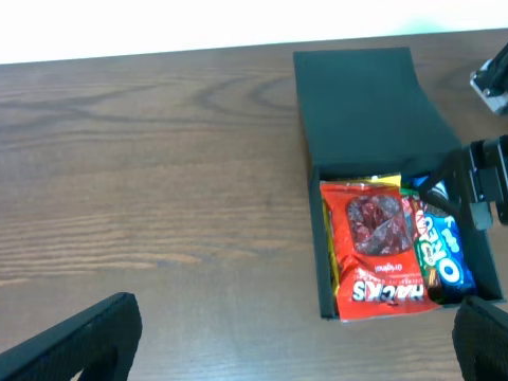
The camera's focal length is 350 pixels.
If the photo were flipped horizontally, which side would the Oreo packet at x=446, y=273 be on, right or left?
left
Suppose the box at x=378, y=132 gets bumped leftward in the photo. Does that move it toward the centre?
yes
